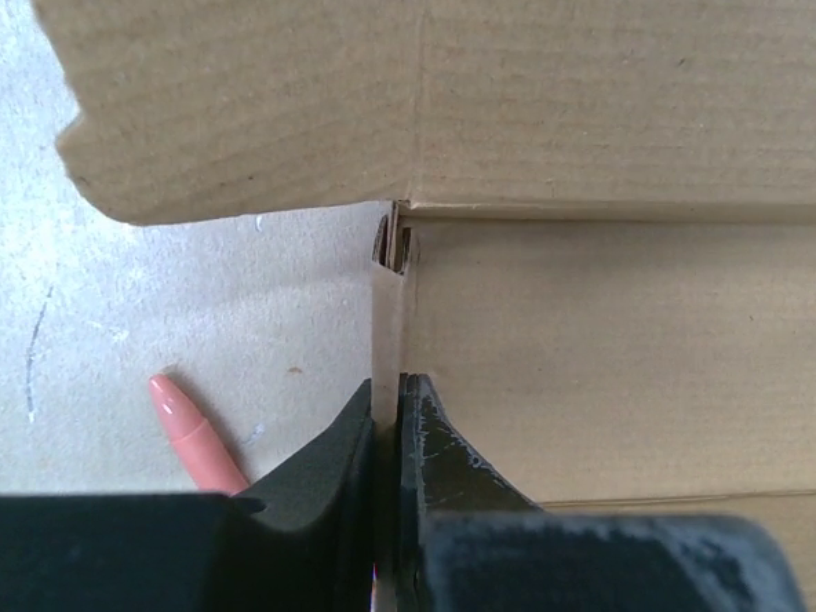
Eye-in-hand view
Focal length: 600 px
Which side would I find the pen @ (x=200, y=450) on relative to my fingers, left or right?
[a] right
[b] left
b
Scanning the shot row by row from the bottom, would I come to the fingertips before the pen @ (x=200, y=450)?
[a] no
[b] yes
a
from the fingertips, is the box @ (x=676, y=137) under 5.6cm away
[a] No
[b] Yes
a
